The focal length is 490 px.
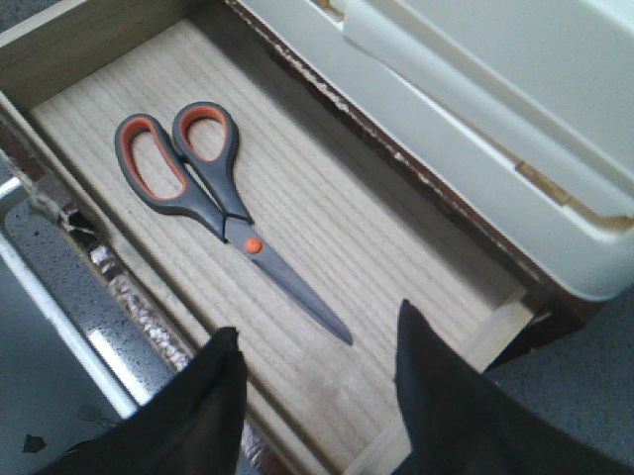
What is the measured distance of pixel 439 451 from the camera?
0.084 metres

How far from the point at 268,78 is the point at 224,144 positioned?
0.067 metres

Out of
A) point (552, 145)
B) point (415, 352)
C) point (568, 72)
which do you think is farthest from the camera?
point (552, 145)

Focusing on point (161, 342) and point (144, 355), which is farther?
point (144, 355)

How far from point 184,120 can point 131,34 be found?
7.8cm

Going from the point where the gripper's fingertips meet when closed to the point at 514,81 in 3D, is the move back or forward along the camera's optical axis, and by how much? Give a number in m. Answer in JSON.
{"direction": "forward", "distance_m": 0.041}

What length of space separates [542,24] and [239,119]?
0.222 meters

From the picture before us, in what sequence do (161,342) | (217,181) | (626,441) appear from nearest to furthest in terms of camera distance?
(161,342), (217,181), (626,441)

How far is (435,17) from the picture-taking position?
6.48 inches

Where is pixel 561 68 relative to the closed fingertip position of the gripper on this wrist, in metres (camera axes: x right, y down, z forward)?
(0.069, -0.078, 0.026)

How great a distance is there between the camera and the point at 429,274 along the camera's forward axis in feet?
0.954

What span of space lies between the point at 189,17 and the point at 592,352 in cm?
41.1

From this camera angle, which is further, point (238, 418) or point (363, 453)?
point (363, 453)

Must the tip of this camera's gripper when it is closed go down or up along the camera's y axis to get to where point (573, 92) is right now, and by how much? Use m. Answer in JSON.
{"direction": "up", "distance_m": 0.071}

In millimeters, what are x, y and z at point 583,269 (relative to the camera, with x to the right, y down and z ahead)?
(103, 17, 188)

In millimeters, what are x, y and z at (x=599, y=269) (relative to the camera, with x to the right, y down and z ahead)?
(107, 16, 184)

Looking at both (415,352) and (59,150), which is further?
(59,150)

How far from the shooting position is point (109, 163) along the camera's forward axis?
306 mm

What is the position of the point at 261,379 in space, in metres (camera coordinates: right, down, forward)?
(-0.028, 0.081, 0.259)

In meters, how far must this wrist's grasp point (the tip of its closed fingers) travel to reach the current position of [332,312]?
0.158

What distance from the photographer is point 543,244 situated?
0.639ft

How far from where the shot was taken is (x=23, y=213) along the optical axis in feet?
0.883

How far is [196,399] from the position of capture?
0.081m

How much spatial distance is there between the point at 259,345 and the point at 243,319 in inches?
0.68

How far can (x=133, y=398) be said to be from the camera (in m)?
0.228

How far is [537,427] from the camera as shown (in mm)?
71

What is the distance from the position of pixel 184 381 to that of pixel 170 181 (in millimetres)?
233
